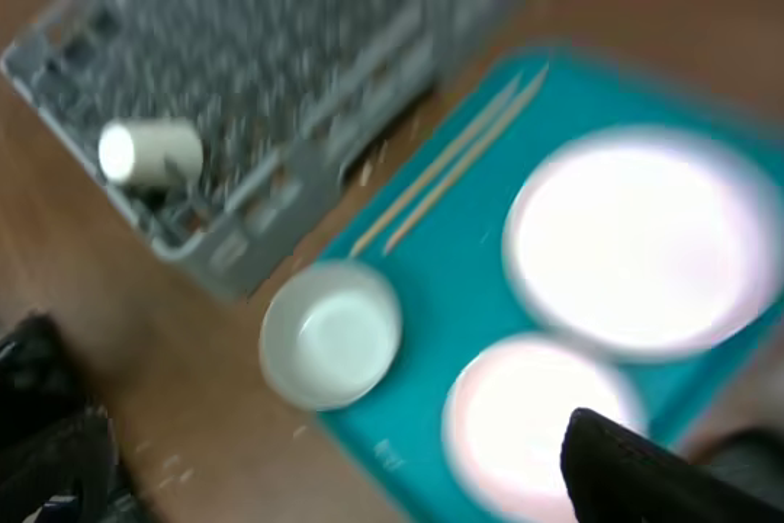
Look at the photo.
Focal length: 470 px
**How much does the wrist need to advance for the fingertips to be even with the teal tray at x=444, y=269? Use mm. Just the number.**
316

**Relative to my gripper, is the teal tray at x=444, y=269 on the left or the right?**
right

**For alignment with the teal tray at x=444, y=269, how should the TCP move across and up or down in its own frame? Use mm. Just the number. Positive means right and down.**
[97, 115]

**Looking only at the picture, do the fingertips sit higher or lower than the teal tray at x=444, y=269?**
lower

